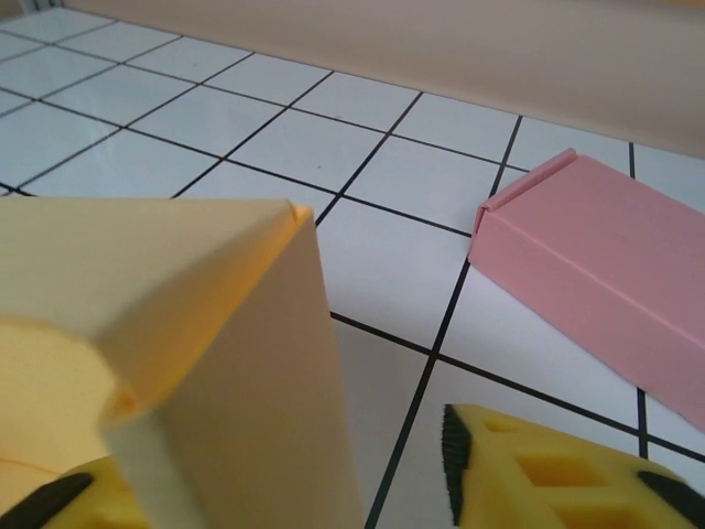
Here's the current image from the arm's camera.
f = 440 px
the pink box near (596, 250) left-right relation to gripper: Right.
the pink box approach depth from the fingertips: 134 mm.
